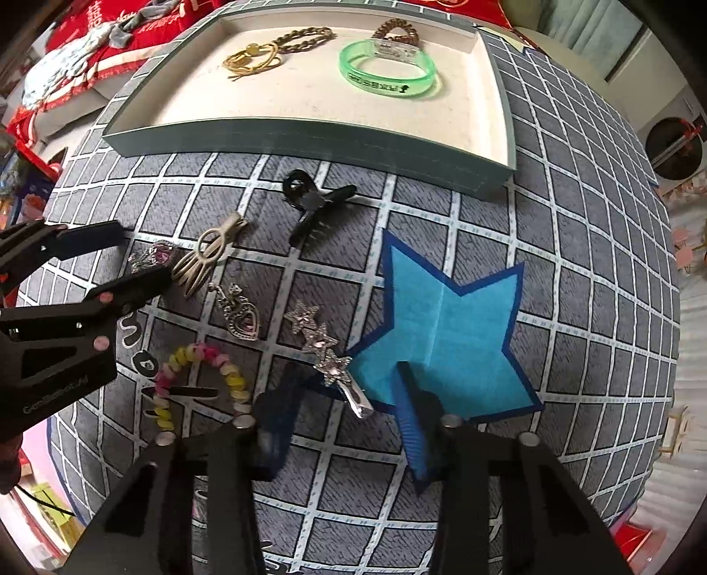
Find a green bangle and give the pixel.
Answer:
[389, 73]

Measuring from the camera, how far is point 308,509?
102mm

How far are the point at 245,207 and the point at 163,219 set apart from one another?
0.052m

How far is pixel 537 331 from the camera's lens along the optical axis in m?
0.114

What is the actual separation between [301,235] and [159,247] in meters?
0.080

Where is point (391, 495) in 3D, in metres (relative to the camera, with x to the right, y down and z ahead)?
(0.021, 0.091, 0.103)

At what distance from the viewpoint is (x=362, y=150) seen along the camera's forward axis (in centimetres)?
11.4

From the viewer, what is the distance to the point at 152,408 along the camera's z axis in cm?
10.9

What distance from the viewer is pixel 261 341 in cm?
11.4

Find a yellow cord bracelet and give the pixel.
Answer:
[252, 60]

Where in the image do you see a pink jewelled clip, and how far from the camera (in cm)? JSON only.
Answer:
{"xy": [150, 257], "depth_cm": 11.9}

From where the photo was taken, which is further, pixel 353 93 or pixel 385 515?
pixel 353 93

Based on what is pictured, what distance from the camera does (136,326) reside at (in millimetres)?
114

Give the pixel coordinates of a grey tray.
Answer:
(274,133)

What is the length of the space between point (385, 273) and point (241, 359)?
0.244ft

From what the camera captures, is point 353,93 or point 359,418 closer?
point 359,418

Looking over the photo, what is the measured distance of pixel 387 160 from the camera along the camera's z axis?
0.117 m

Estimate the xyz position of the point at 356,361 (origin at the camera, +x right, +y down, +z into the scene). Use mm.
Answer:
(5, 25, 113)

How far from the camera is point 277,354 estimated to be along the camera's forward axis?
0.372ft

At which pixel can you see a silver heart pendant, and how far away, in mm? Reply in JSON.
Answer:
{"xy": [239, 316], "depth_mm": 115}

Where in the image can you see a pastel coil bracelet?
[199,385]

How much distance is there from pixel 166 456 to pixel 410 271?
0.383ft
